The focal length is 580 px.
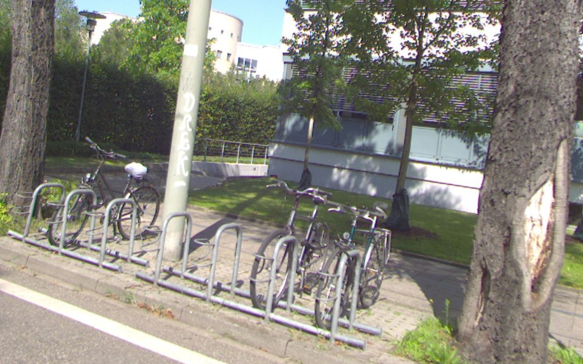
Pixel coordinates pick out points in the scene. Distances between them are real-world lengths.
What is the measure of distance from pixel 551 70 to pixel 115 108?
1722 cm

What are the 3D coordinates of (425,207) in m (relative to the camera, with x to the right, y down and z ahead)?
(3.52, 0.62, 15.78)

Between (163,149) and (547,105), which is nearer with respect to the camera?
(547,105)

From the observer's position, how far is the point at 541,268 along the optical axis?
440 centimetres

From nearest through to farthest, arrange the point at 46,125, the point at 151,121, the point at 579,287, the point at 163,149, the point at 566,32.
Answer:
the point at 566,32 < the point at 46,125 < the point at 579,287 < the point at 151,121 < the point at 163,149

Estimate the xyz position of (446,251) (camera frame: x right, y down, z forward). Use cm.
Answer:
(237, 102, 925)

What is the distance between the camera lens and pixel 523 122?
4.34m

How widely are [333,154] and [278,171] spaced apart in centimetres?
207

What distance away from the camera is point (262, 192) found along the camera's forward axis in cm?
1475

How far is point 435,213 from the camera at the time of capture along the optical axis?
567 inches

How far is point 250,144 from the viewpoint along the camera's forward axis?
27.8m

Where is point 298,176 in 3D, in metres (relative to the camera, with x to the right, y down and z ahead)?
(0.21, -0.20, 18.95)

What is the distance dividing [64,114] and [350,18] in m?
11.1

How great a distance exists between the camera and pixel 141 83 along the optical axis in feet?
66.2

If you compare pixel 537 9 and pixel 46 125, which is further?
pixel 46 125

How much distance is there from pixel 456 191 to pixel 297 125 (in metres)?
5.36

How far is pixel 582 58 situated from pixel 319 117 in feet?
38.1

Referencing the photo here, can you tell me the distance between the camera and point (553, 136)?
428 centimetres

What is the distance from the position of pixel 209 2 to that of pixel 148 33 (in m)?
25.9

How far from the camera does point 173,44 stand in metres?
31.0

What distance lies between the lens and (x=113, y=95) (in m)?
19.2

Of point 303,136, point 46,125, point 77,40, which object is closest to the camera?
point 46,125
